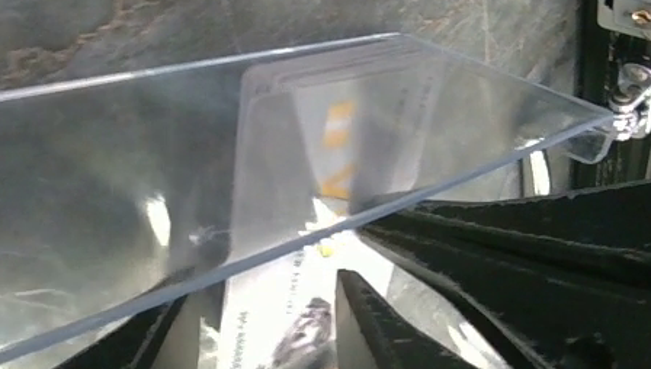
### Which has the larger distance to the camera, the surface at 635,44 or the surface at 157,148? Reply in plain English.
I'd go with the surface at 635,44.

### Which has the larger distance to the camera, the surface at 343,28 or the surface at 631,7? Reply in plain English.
I'd go with the surface at 631,7.

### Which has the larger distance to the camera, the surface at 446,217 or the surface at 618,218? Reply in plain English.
I'd go with the surface at 446,217.

